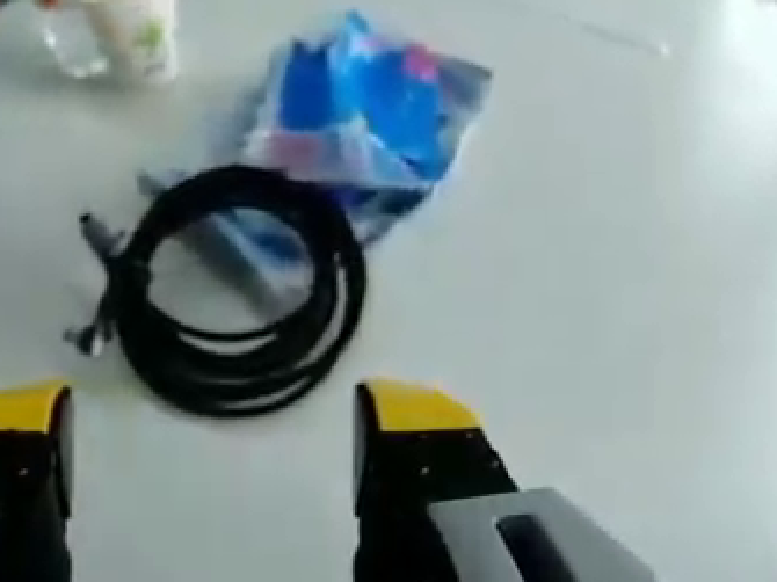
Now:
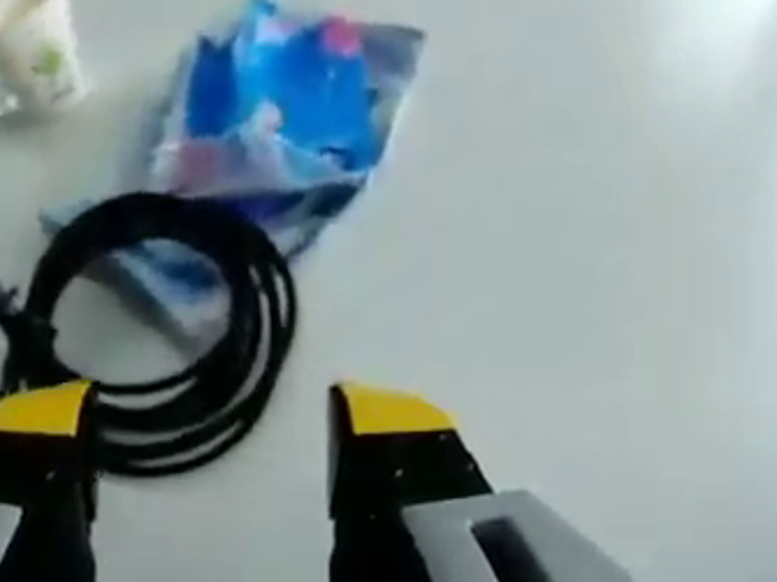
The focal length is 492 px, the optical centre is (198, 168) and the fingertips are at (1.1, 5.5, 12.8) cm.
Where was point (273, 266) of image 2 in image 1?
[353, 250]
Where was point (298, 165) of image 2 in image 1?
[382, 167]
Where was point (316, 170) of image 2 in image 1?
[396, 174]
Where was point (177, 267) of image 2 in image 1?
[266, 238]
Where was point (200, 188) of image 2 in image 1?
[298, 174]
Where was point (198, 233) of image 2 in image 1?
[298, 210]
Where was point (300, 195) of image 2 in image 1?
[374, 194]
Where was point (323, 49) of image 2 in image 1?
[404, 72]
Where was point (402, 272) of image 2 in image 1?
[454, 275]
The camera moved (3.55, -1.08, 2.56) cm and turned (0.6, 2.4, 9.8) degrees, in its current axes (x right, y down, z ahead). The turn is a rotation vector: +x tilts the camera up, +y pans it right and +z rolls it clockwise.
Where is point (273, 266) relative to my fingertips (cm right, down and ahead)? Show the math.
Same point in image 1: (353, 250)
Lens distortion: too large to triangulate
Depth ≈ 18.1 cm
Right of the camera ≈ 2.9 cm
Down from the camera ≈ 3.7 cm
From the fingertips = (right, down, depth) − fingertips = (2.9, 3.7, 18.1) − (1.1, 5.5, 12.8) = (1.8, -1.8, 5.3) cm
Between the fingers? no
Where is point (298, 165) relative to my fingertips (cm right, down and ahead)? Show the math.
Same point in image 1: (382, 167)
Lens distortion: too large to triangulate
Depth ≈ 20.0 cm
Right of the camera = (x − centre x) × depth ÷ focal length = (298 − 198) × 20.0 ÷ 492 = 4.1 cm
Down from the camera = (y − centre y) × depth ÷ focal length = (165 − 168) × 20.0 ÷ 492 = -0.1 cm
From the fingertips = (right, down, depth) − fingertips = (4.1, -0.1, 20.0) − (1.1, 5.5, 12.8) = (3.0, -5.6, 7.2) cm
Between the fingers? no
